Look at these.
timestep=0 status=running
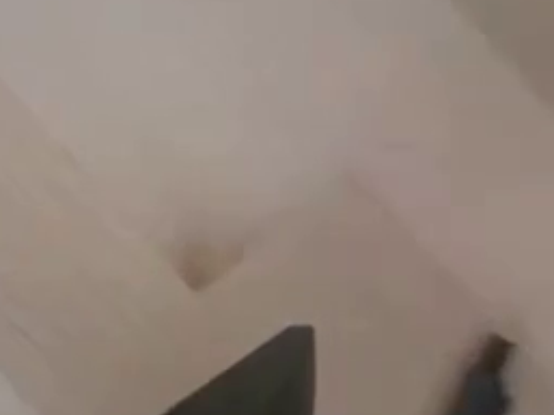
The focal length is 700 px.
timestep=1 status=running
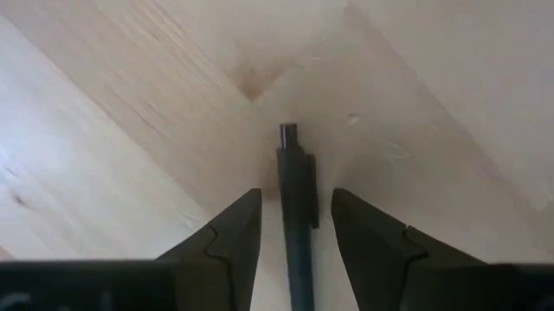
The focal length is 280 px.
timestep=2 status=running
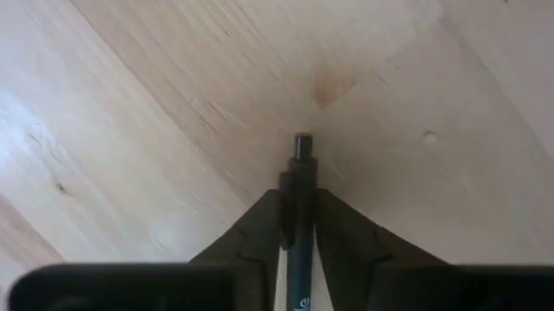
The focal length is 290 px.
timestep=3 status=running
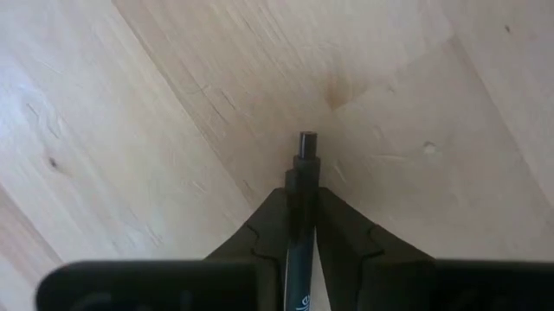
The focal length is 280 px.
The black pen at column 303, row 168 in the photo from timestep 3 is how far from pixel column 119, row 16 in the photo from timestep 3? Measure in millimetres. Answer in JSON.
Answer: {"value_mm": 77}
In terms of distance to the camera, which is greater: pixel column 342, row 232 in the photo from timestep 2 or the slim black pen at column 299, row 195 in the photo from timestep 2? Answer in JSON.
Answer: {"value": "slim black pen at column 299, row 195 in the photo from timestep 2"}
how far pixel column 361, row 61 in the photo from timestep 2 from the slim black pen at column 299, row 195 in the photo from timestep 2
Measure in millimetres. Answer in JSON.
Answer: {"value_mm": 48}
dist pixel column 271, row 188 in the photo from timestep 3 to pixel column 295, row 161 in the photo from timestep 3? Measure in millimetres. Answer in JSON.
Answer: {"value_mm": 13}
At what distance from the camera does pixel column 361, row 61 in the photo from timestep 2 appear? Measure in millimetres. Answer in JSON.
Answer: {"value_mm": 87}
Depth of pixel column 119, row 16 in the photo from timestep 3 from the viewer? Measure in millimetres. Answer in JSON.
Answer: {"value_mm": 88}
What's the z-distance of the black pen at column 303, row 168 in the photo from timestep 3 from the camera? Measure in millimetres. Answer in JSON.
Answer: {"value_mm": 91}
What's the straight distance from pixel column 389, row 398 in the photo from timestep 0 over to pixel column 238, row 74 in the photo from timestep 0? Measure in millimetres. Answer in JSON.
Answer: {"value_mm": 92}
